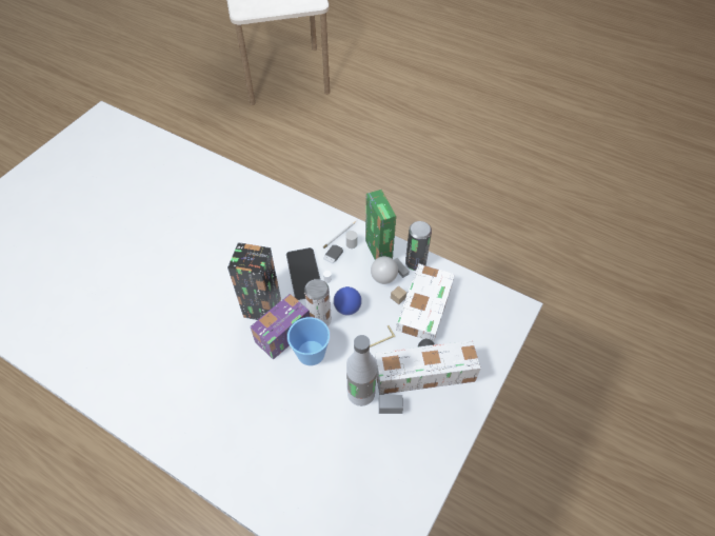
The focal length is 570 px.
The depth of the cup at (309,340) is 1.30 meters.
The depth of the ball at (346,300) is 1.30 meters.
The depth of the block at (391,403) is 1.19 meters.
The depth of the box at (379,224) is 1.30 meters.
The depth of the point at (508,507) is 1.77 meters.
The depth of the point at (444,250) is 2.35 meters.
